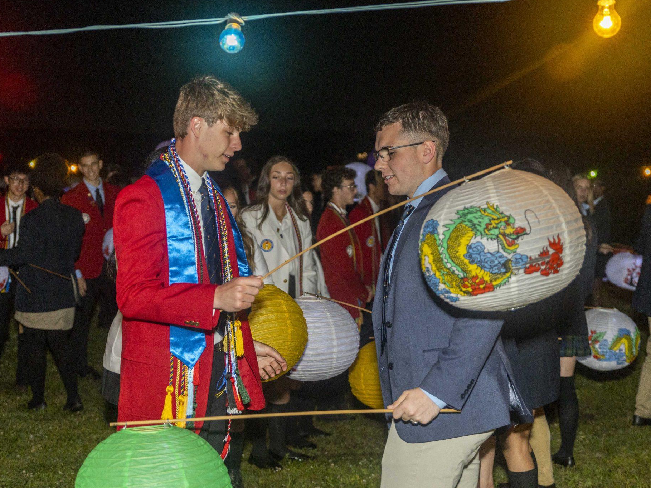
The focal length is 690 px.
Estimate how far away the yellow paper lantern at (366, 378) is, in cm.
393.4
